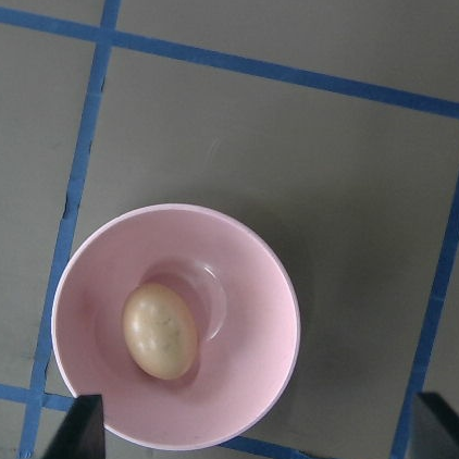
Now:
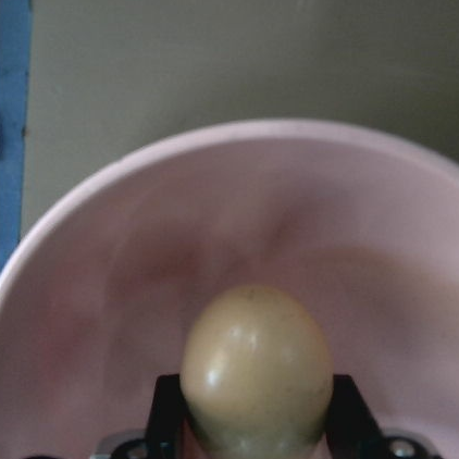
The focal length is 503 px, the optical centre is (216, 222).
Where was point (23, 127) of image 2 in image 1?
[78, 204]
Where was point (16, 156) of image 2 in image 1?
[73, 217]
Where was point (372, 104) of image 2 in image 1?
[239, 202]
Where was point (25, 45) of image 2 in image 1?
[84, 168]
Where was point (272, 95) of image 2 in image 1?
[194, 196]
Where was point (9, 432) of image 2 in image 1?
[63, 330]
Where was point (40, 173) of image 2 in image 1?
[84, 226]
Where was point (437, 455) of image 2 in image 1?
on the gripper
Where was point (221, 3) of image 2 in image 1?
[173, 156]
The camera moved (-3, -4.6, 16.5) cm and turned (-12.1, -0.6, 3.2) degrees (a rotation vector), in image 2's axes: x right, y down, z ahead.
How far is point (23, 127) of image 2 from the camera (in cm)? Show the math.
Match in image 1: (78, 204)
Lens distortion: small
With the camera's turn undone = (78, 204) rotated by (12.1, 0.6, -3.2) degrees = (76, 103)
Parallax in x = 76 − 23 = 53 px
Pixels from centre = 76 − 216 = -140 px
Depth = (focal length × move right − pixels from centre × move ahead) / parallax = (503 × (-3) − (-140) × 16.5) / 53 = (-1509 − (-2310)) / 53 = 801 / 53 = 15.1 cm
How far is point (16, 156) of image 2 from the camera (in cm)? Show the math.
Match in image 1: (73, 217)
Lens distortion: small
With the camera's turn undone = (73, 217) rotated by (12.1, 0.6, -3.2) degrees = (72, 117)
Parallax in x = 72 − 16 = 56 px
Pixels from centre = 72 − 216 = -144 px
Depth = (focal length × move right − pixels from centre × move ahead) / parallax = (503 × (-3) − (-144) × 16.5) / 56 = (-1509 − (-2376)) / 56 = 867 / 56 = 15.5 cm
